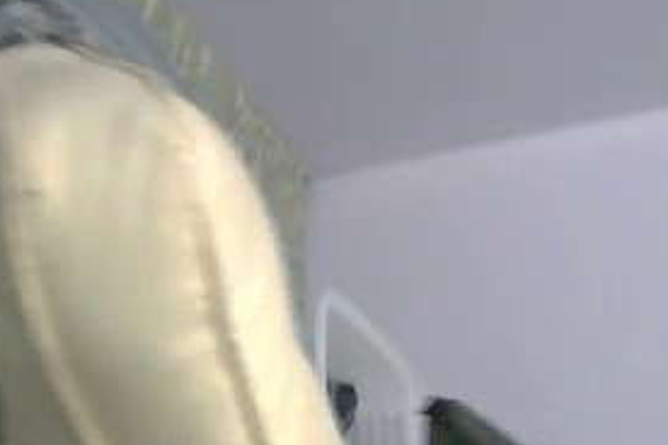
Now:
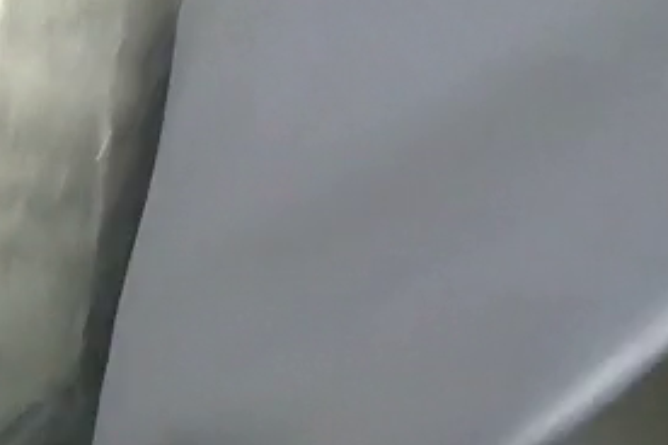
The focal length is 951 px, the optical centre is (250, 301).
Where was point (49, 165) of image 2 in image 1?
out of view
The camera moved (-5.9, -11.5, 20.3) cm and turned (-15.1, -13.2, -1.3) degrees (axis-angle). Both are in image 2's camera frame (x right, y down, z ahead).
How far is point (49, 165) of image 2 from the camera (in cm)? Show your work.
Same point in image 1: out of view, so can't triangulate
Depth by eye: about 22.9 cm
